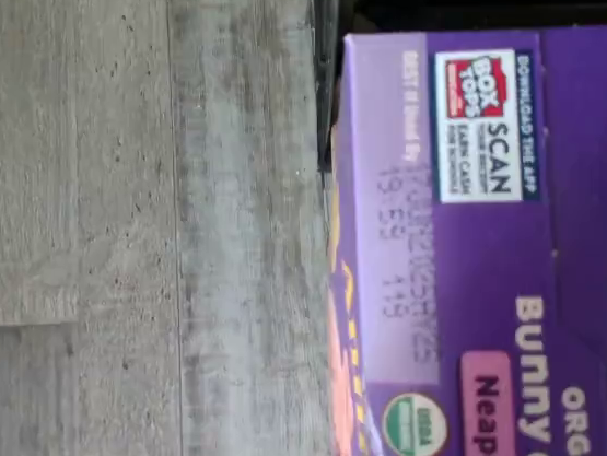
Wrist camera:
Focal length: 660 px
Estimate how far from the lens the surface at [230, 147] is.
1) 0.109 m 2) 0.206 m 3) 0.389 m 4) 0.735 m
3

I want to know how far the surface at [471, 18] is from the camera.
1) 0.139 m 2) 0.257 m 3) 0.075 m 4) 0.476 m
2

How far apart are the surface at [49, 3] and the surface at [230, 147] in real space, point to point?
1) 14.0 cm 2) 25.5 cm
1

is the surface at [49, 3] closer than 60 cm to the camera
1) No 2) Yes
2

